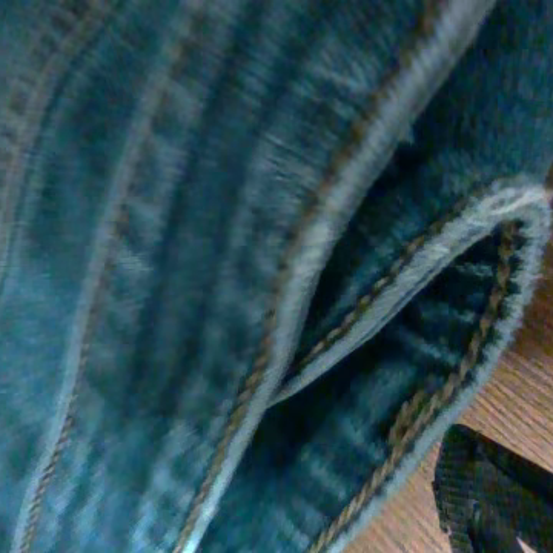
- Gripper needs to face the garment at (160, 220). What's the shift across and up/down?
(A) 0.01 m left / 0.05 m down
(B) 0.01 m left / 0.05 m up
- B
